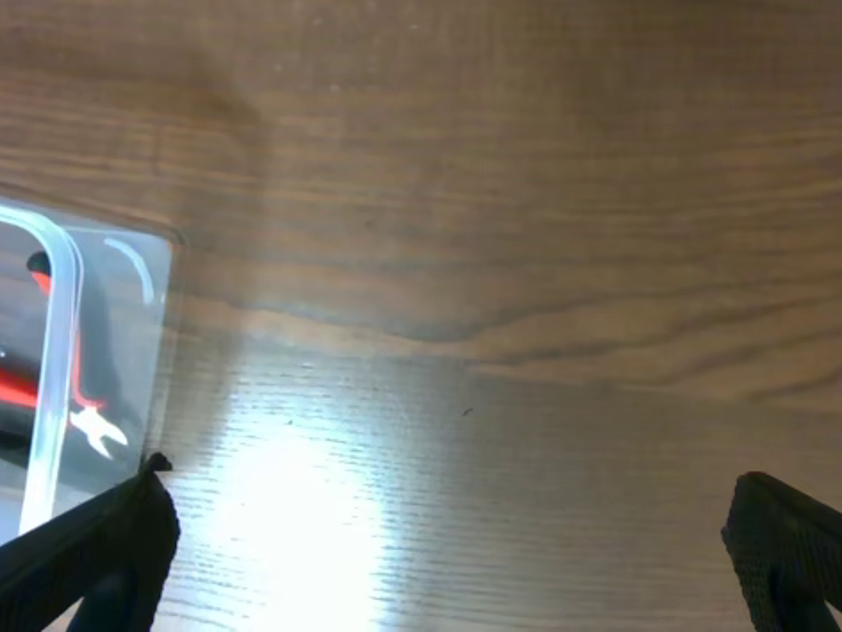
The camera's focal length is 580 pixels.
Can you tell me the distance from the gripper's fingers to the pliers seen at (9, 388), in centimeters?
I estimate 30.7cm.
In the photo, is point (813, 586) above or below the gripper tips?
In the photo, point (813, 586) is below the gripper tips.
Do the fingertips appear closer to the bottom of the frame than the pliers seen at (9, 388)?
Yes.
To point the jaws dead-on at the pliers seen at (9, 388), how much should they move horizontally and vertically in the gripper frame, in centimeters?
It's 22.9cm to the left and 9.1cm down.
